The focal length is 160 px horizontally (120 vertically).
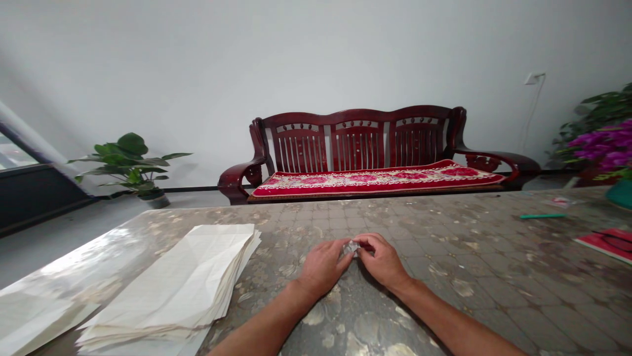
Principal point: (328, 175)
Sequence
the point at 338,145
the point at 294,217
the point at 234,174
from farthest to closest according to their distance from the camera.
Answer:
the point at 338,145 > the point at 234,174 > the point at 294,217

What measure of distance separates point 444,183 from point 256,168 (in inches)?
51.05

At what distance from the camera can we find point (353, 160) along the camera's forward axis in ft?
4.581

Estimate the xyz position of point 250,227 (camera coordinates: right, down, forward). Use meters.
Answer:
(-0.223, 0.197, 0.447)

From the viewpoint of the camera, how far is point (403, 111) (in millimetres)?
1265

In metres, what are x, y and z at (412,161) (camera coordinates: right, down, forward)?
(0.766, -0.172, 1.405)

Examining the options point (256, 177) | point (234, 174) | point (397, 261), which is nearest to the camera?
point (397, 261)

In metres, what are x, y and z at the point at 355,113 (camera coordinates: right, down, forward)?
(0.217, -0.666, 1.253)

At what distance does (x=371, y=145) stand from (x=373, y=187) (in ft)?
1.992

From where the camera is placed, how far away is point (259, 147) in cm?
130.6

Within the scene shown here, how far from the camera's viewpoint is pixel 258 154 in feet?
4.340

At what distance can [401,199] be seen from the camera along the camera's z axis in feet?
2.010

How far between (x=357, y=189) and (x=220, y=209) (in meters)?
0.698

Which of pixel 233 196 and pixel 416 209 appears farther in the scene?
pixel 233 196

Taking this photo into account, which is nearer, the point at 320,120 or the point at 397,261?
the point at 397,261

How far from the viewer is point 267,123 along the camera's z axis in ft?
4.291

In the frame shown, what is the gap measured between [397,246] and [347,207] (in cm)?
22.6

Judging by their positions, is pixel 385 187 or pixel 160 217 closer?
pixel 160 217

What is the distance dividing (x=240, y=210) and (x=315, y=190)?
0.449m

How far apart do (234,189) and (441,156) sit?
164.8cm

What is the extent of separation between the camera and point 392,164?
1.398m

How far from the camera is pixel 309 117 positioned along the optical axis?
1.276m

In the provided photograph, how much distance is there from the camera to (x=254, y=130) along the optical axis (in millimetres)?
1250
